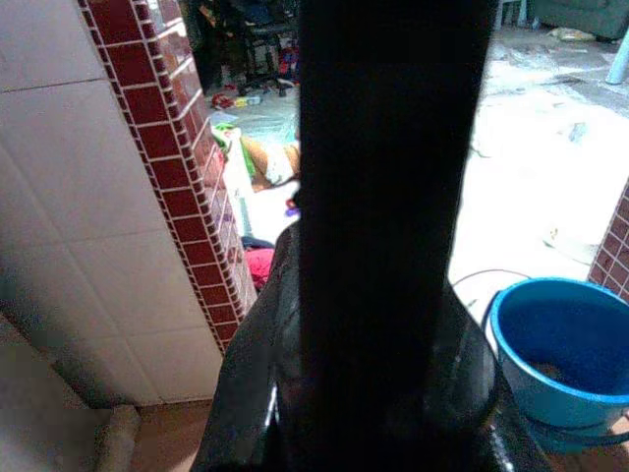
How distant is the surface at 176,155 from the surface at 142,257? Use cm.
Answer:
About 21.1 centimetres.
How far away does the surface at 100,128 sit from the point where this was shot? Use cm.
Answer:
About 55.2 centimetres.
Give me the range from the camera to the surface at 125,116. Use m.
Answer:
About 0.541 metres.
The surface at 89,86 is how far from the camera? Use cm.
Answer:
About 52.0 centimetres.
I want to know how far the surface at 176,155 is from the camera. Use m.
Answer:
About 0.574 metres.
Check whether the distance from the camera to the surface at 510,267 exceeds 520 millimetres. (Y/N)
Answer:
Y.
